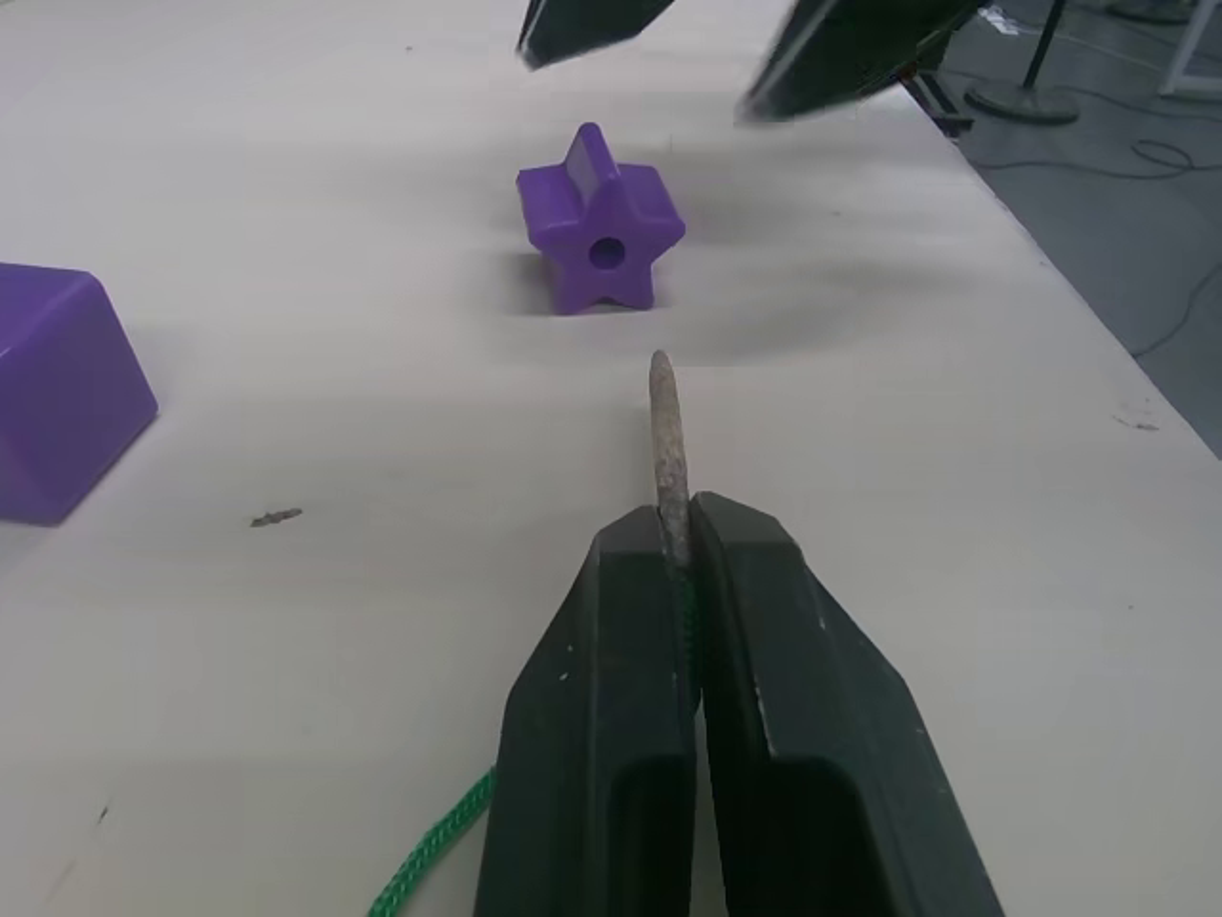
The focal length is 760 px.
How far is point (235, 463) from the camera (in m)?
0.129
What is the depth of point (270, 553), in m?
0.115
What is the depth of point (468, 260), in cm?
18.3
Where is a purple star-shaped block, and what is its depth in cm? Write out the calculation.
Location: (604, 220)
Edges: (573, 143), (636, 309)
Span in pixels = √((636 - 573)² + (309 - 143)²) = 178 px
Real span ≈ 3.9 cm
Depth = focal length · real span / span in pixels = 760 · 3.9 / 178 = 16.7 cm
